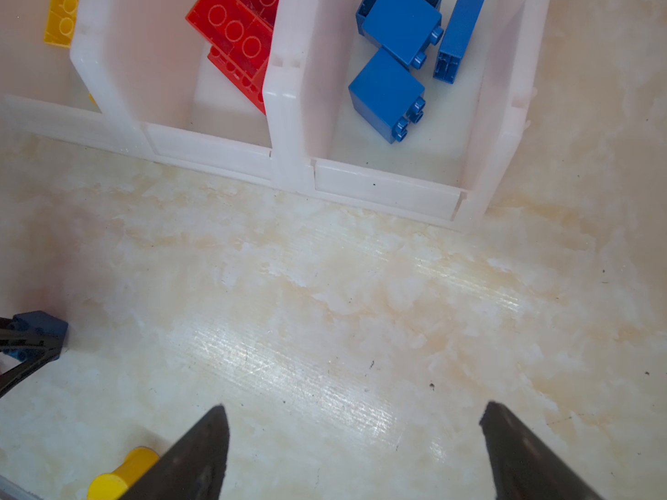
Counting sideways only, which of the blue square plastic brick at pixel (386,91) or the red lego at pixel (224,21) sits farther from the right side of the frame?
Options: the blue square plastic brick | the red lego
the red lego
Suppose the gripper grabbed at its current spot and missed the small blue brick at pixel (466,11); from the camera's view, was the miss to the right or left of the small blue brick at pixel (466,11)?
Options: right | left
left
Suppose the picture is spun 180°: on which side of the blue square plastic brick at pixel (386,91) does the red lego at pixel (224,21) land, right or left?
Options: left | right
right
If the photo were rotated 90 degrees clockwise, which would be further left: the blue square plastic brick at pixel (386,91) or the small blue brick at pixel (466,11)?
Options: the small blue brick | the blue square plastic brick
the blue square plastic brick
